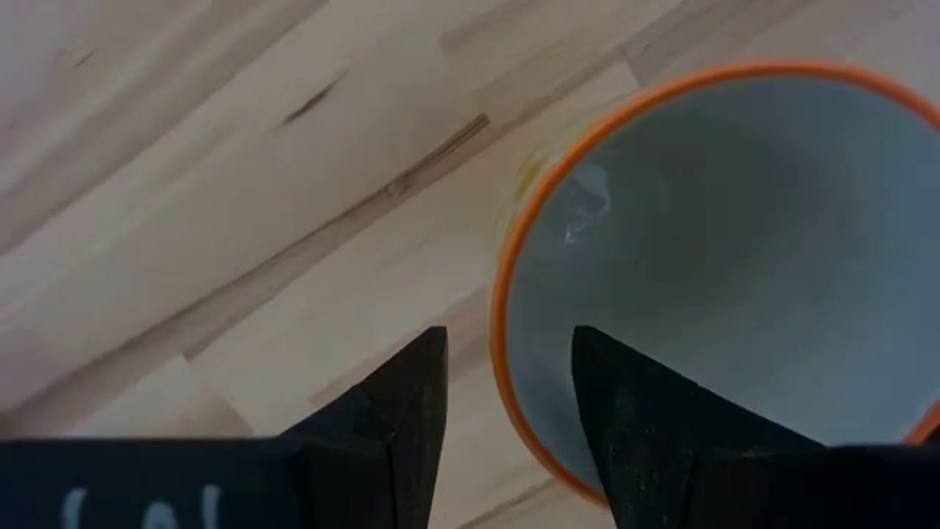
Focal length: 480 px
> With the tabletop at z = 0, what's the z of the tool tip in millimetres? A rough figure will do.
The drop is 81 millimetres.
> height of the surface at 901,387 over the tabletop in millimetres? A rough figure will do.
Its height is 102 millimetres.
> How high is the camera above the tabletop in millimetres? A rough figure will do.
The camera is at 181 millimetres.
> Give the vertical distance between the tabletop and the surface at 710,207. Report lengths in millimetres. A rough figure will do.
It's 20 millimetres up.
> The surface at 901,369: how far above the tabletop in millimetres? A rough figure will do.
Its height is 100 millimetres.
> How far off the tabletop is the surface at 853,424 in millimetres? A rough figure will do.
It's 99 millimetres up.
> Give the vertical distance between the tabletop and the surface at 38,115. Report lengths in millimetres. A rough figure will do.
Its height is 0 millimetres.
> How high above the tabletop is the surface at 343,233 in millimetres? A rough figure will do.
It's 0 millimetres up.
